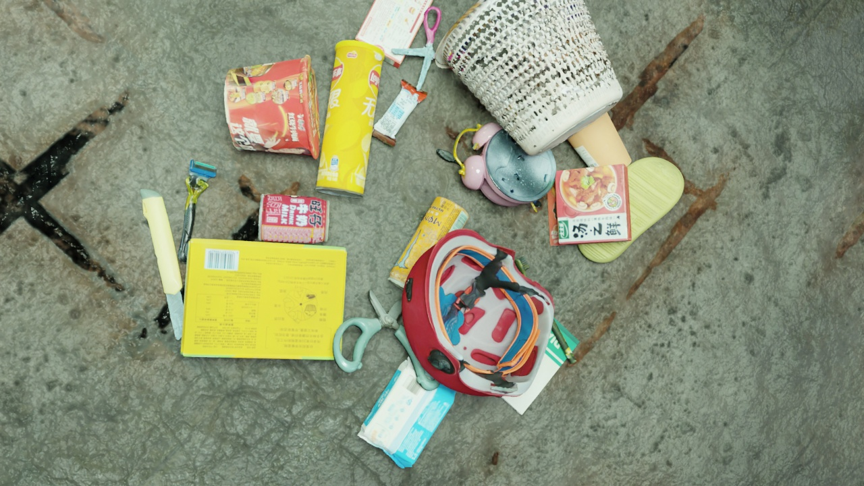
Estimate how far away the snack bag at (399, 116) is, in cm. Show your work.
Opposite edges: (414, 86), (381, 141)
Actual size across the view: about 9.5 cm
Apparent size = sqrt((414 - 381)^2 + (141 - 86)^2) = 64 px
Focal length: about 620 px
Distance = focal length * actual size / apparent size = 620 * 9.5 / 64 = 92.0 cm
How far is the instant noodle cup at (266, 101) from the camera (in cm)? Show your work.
Opposite edges: (305, 55), (305, 155)
Actual size across the view: about 13.5 cm
Apparent size = 155 - 55 = 100 px
Distance = focal length * actual size / apparent size = 620 * 13.5 / 100 = 83.7 cm
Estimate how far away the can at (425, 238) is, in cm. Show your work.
Opposite edges: (453, 201), (399, 287)
Actual size across the view: about 15.0 cm
Apparent size = sqrt((453 - 399)^2 + (287 - 201)^2) = 102 px
Distance = focal length * actual size / apparent size = 620 * 15.0 / 102 = 91.2 cm
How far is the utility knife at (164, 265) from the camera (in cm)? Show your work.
Opposite edges: (145, 189), (181, 336)
Actual size across the view: about 20.9 cm
Apparent size = sqrt((181 - 145)^2 + (336 - 189)^2) = 151 px
Distance = focal length * actual size / apparent size = 620 * 20.9 / 151 = 85.8 cm
